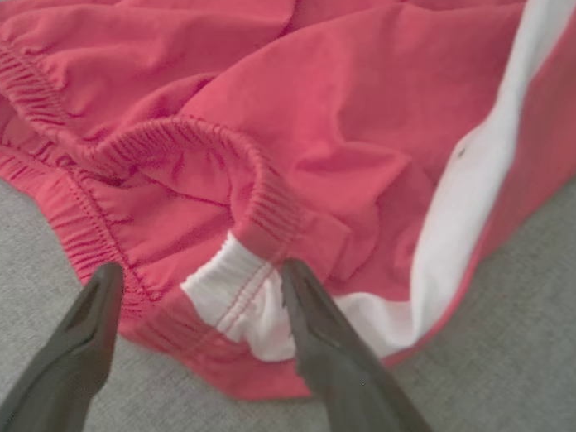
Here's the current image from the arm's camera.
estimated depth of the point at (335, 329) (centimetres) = 8
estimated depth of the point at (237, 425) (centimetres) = 11
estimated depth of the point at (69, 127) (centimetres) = 14
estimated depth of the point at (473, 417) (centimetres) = 12
